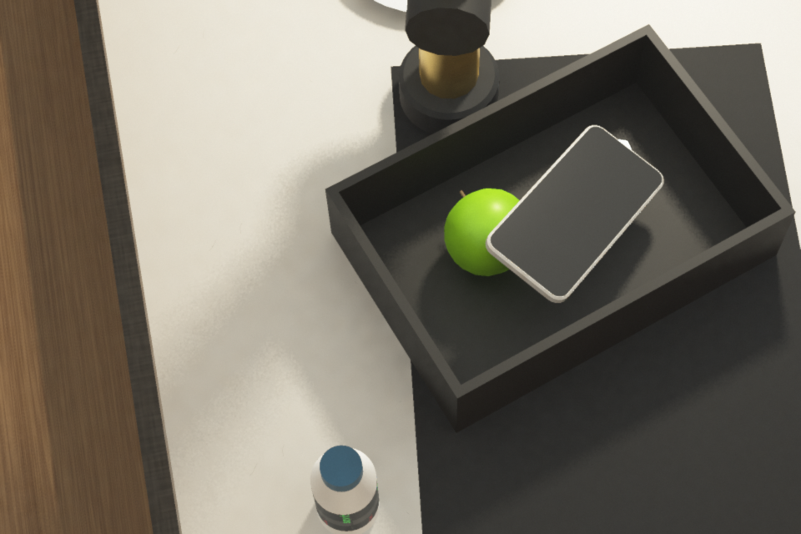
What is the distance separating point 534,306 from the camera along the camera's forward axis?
4.024 ft

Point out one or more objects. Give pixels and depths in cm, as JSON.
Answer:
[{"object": "phone", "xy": [574, 214], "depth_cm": 119.2}]

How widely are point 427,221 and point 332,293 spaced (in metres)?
0.099

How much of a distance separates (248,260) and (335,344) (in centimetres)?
10.4

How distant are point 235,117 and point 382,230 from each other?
0.168 metres

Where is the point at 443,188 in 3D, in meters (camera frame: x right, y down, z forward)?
(0.035, -0.065, 1.274)

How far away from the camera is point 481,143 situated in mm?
1254

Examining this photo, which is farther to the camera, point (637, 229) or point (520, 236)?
point (637, 229)

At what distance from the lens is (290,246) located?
125.8 cm

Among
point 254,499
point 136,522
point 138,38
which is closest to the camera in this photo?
point 254,499

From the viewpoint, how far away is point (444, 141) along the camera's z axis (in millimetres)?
1217

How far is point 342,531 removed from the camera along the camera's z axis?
1.141 m

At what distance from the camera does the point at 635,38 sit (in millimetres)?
1248

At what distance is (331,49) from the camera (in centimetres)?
134.0

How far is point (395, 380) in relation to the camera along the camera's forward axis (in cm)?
120.6

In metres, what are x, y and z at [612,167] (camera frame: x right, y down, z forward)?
(0.167, -0.079, 1.221)

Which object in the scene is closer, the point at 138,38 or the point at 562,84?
the point at 562,84

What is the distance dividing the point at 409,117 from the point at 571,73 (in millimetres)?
147
